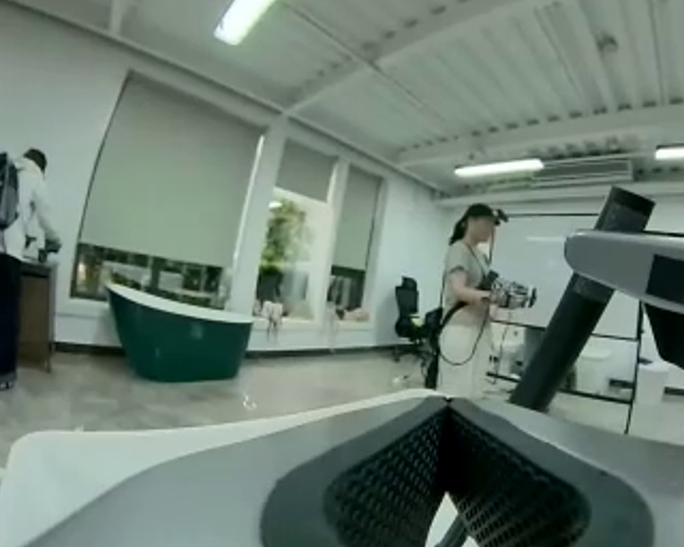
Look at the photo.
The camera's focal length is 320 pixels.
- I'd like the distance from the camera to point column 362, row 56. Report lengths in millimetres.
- around 2205 millimetres
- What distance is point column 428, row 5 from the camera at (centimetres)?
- around 167.4 centimetres
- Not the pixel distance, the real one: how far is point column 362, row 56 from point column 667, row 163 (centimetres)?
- around 369.9 centimetres
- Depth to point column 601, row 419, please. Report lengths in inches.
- around 81.6 inches
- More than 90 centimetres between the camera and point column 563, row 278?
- yes
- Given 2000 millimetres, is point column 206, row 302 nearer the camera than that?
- no
